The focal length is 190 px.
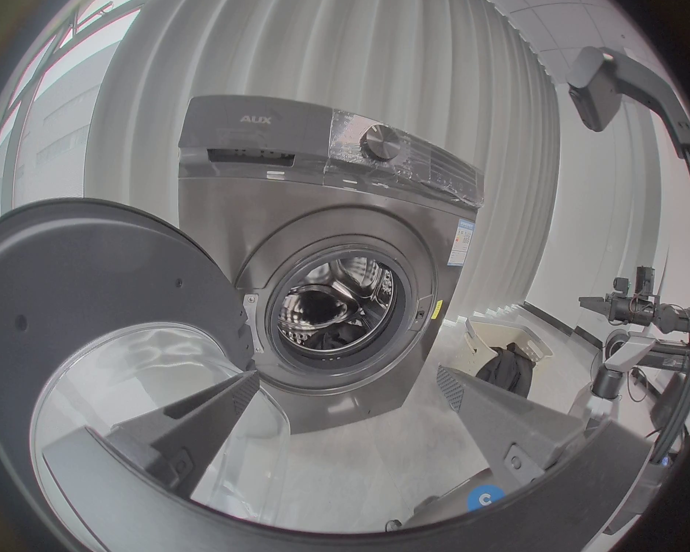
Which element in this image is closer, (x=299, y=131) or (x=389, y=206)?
(x=299, y=131)

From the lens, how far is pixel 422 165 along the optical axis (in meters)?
0.292

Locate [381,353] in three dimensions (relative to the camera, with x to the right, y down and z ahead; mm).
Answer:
(92, 196, 458)

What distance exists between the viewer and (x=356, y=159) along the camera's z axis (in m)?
0.253

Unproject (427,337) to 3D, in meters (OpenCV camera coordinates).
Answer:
(0.232, 0.173, 0.496)

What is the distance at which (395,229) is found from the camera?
1.104 feet

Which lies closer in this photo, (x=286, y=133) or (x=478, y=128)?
(x=286, y=133)

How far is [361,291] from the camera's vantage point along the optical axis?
0.739 metres

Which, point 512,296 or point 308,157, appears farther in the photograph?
point 512,296

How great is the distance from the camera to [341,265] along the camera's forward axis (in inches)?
25.61

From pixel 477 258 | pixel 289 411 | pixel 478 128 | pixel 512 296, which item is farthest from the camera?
pixel 512 296

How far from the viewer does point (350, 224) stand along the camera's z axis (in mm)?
308

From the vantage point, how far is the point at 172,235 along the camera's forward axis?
12.3 centimetres

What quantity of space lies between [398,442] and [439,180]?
2.556ft

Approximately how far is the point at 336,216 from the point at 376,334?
34.7 cm

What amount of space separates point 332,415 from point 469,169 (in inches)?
29.53

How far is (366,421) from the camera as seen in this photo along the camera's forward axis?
58.7cm

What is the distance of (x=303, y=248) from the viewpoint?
0.301 meters

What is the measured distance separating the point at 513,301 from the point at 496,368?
1821mm

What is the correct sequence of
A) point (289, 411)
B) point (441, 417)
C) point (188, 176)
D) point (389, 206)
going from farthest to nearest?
1. point (441, 417)
2. point (289, 411)
3. point (389, 206)
4. point (188, 176)

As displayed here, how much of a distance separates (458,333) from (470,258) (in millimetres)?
530

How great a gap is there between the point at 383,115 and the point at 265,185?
0.727 meters

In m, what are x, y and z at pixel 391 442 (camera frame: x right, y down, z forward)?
(0.160, 0.571, 0.513)
